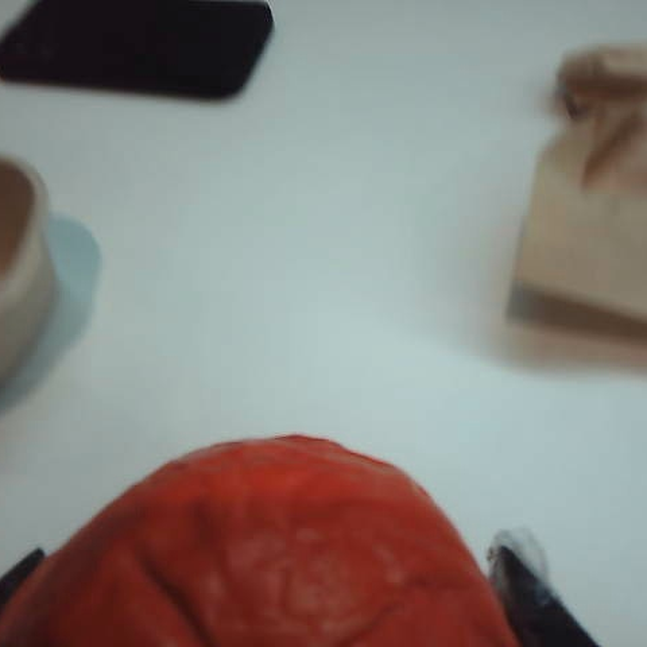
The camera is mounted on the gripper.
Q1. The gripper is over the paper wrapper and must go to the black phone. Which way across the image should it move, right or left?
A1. Left

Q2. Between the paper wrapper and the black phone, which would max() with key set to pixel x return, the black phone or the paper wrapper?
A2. The paper wrapper

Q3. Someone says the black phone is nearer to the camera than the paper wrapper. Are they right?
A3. No

